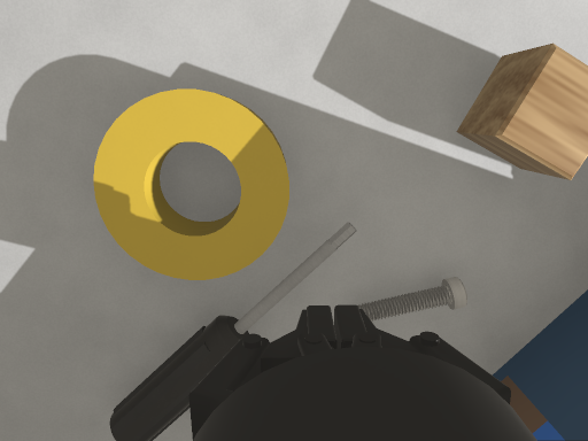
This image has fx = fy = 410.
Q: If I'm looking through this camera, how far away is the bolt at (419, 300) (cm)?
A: Depth: 16.1 centimetres.
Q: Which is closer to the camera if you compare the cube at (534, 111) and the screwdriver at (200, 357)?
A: The cube is closer.
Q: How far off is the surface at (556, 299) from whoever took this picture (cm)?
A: It's roughly 17.4 centimetres from the lens.
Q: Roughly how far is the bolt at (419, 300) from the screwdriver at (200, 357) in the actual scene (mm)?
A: Estimated: 87 millimetres.
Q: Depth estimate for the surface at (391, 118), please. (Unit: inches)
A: Approximately 6.0 inches.
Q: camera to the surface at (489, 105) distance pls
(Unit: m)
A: It's about 0.138 metres away.
